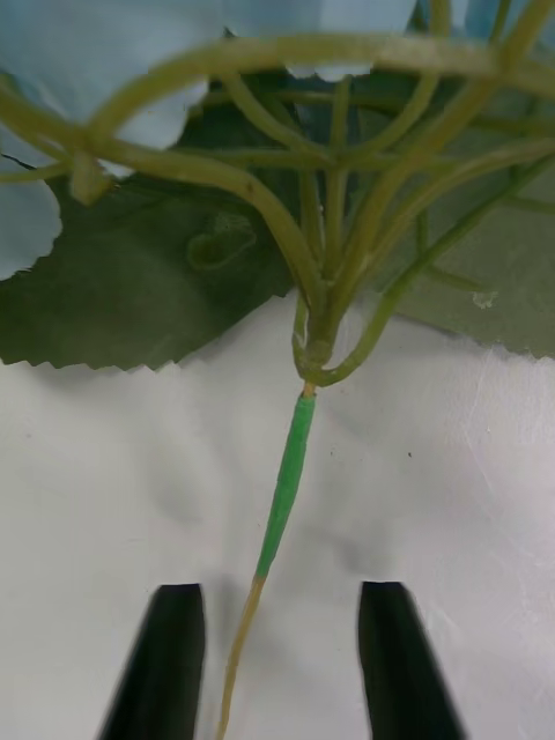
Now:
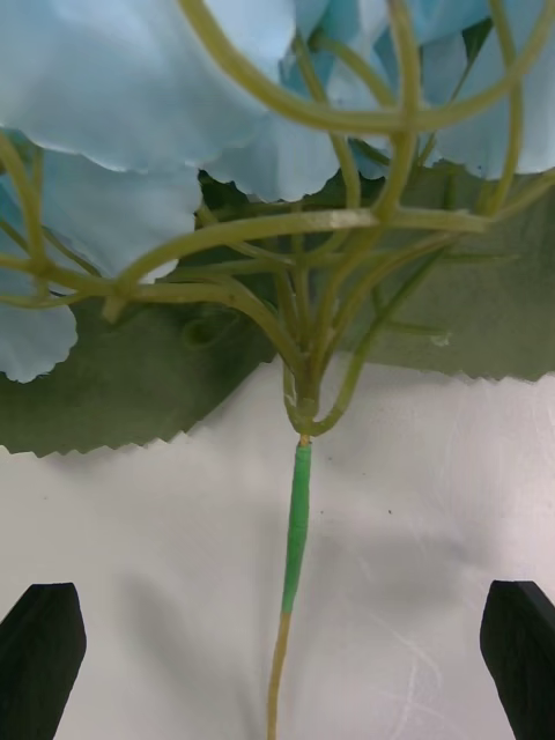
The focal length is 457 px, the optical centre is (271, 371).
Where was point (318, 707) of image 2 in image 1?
[321, 665]
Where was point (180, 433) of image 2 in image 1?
[171, 362]
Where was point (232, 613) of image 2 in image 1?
[229, 563]
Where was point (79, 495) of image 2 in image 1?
[62, 432]
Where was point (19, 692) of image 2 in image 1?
out of view
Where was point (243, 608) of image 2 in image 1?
[241, 559]
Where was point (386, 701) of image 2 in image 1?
hidden
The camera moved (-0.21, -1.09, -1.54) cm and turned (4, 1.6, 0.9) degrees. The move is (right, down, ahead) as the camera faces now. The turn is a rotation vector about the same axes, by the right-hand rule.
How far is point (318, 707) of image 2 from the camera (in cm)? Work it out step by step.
In image 1: (321, 665)
Lens distortion: small
Corrected for the turn = (321, 665) rotated by (-4, -1.6, -0.9) degrees = (315, 711)
Disparity in y = 711 − 707 = 4 px, too small to triangulate
Estimated depth ≈ 12.9 cm
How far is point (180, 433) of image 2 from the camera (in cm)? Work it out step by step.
In image 1: (171, 362)
Lens distortion: small
Corrected for the turn = (171, 362) rotated by (-4, -1.6, -0.9) degrees = (158, 396)
Disparity in y = 396 − 433 = -37 px
Pixels from centre = 396 − 371 = 25 px
Depth = (focal length × move down − pixels from centre × move ahead) ÷ disparity = (457 × (-1.09) − 25 × (-1.54)) ÷ (-37) = (-498.13 − (-38.5)) ÷ (-37) = -459.63 ÷ (-37) = 12.4 cm
